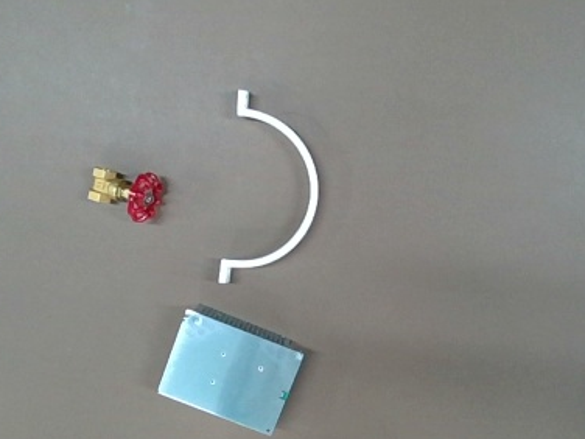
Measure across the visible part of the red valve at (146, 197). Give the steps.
Actual size ≈ 4.7 cm
Opposite edges: (146, 173), (146, 220)
Apparent size = 220 - 173 = 47 px
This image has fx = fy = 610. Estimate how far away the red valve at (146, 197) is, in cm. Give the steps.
Depth = focal length · actual size / apparent size = 610 · 4.7 / 47 = 61.0 cm
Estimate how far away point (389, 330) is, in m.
0.65
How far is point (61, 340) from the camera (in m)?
0.67
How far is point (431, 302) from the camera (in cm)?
64.5
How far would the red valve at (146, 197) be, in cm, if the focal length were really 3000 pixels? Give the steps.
Depth = focal length · actual size / apparent size = 3000 · 4.7 / 47 = 300.0 cm
